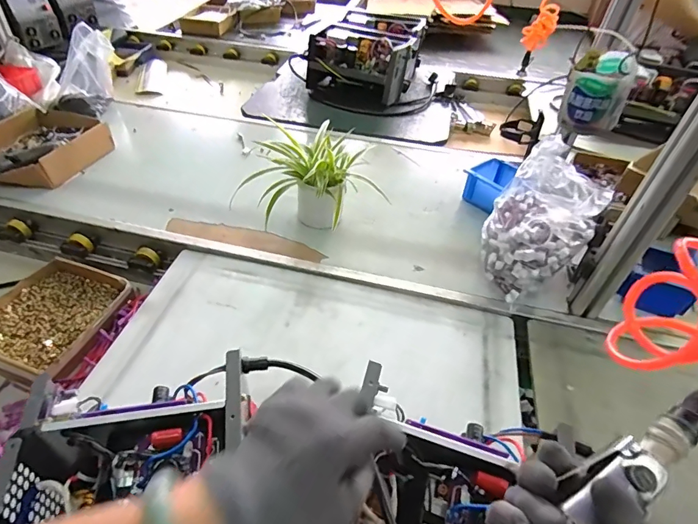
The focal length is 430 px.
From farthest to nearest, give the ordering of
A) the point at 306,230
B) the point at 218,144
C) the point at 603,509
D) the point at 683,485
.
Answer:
the point at 218,144
the point at 306,230
the point at 683,485
the point at 603,509

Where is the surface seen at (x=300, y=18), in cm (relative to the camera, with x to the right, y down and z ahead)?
(-21.4, -106.1, 184.8)

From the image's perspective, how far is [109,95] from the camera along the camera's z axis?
1164 mm

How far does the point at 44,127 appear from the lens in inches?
40.85

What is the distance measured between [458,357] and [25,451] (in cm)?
54.9

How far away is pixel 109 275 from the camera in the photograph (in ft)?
2.582

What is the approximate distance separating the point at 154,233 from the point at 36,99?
705 mm

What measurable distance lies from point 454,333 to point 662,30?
4.451 feet

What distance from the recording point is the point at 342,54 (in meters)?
1.235

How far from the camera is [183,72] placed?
166.5 centimetres

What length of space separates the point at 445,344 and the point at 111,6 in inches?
74.42

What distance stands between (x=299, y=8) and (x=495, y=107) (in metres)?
1.008

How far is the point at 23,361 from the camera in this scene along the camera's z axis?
64.9 centimetres

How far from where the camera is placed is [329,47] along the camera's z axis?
1.225 metres

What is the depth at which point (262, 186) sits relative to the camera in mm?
801

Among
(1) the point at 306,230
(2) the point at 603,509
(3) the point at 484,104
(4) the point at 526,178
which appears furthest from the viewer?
(3) the point at 484,104

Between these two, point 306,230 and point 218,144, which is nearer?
point 306,230

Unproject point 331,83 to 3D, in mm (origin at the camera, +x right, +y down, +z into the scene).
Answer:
(-56, -547, 1313)

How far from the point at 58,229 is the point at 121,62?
985 millimetres

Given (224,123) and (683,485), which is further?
(224,123)

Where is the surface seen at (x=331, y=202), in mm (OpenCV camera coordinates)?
(-36, -117, 836)

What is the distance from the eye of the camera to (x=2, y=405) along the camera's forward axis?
2.071 feet

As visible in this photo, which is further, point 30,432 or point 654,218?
point 654,218
